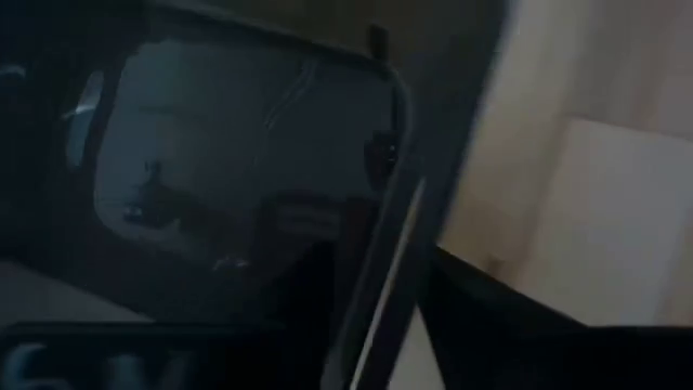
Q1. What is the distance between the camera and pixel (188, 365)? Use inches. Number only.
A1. 1.3

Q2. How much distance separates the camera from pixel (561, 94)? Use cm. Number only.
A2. 11.1

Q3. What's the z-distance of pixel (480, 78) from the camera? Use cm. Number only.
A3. 11.4

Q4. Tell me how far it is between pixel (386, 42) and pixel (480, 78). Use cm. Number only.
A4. 3.3

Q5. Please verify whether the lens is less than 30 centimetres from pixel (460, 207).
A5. Yes

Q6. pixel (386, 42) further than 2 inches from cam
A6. Yes

